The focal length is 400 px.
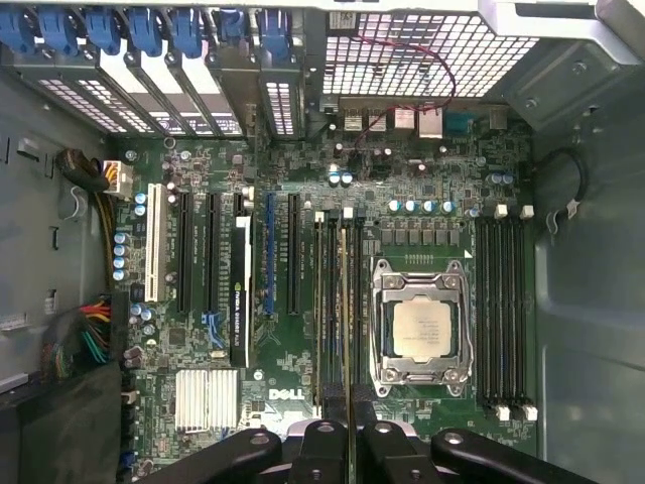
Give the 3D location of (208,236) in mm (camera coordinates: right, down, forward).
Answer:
(-83, -8, 295)

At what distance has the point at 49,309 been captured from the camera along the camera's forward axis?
23.6 cm

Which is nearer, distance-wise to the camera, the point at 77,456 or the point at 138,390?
the point at 77,456

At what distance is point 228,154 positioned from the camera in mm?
306

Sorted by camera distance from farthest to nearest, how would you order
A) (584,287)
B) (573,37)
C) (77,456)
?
(584,287) > (77,456) > (573,37)

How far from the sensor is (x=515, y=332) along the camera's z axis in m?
0.303

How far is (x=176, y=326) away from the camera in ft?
0.976

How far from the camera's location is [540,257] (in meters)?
0.305

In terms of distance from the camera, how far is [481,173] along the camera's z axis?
311 mm

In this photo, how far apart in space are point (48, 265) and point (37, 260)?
1.0 cm

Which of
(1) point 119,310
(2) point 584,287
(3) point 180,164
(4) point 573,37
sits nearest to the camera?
(4) point 573,37

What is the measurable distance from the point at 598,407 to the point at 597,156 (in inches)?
6.09

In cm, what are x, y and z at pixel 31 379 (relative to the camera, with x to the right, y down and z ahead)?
(-15.8, 7.2, 21.5)

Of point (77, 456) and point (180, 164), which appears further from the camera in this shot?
point (180, 164)

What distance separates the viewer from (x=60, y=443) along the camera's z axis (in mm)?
208

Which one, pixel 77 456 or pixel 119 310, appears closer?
pixel 77 456

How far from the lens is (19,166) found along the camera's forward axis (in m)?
0.211

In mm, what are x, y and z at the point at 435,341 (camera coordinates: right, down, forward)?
(85, 69, 295)

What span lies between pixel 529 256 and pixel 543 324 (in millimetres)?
52

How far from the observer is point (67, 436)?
21.2cm

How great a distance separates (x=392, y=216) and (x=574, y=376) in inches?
6.48

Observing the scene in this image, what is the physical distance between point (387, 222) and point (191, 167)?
15.5 cm

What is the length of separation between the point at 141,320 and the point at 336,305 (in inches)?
5.69
